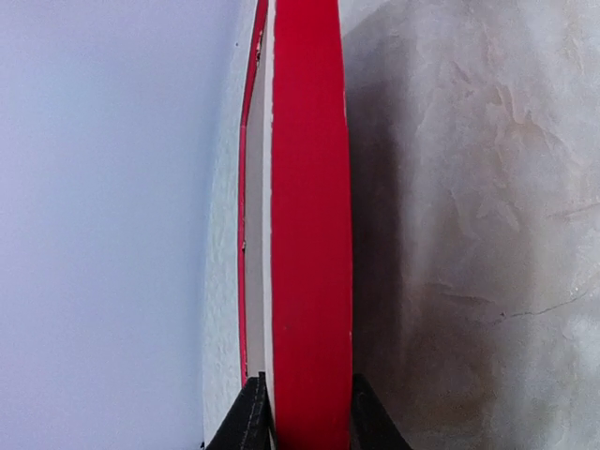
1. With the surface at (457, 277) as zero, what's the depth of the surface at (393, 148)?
approx. 4.6 cm
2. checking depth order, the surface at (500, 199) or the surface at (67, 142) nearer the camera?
the surface at (500, 199)
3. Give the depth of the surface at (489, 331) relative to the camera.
approx. 15.1 cm
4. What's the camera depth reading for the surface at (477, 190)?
approx. 16.3 cm
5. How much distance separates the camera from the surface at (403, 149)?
approx. 21.0 cm
